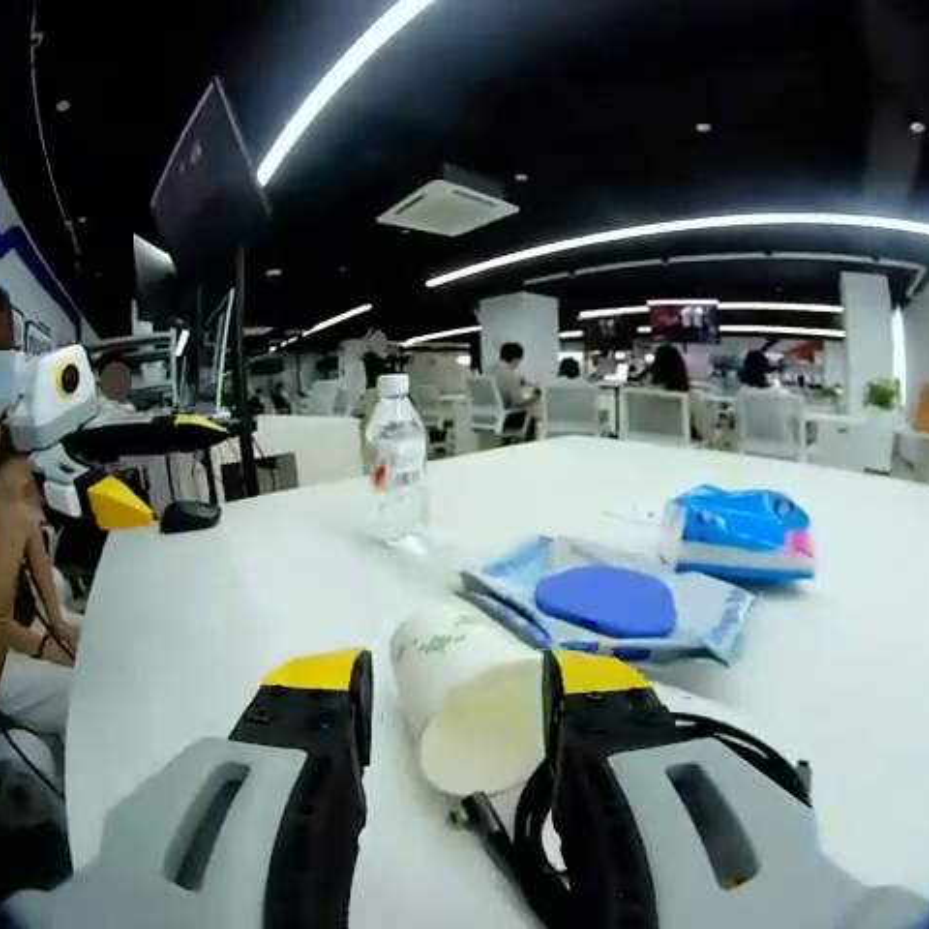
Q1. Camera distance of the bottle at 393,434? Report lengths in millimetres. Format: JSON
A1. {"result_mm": 407}

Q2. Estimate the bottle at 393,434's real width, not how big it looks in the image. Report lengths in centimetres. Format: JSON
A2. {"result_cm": 5.7}

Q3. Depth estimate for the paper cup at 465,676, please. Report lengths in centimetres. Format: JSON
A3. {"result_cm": 13.5}

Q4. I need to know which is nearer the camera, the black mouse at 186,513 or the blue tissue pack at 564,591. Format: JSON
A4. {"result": "blue tissue pack"}

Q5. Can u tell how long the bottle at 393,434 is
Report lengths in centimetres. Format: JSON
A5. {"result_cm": 17.1}

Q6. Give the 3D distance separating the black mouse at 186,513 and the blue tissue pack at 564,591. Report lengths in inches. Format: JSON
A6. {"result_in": 19.2}

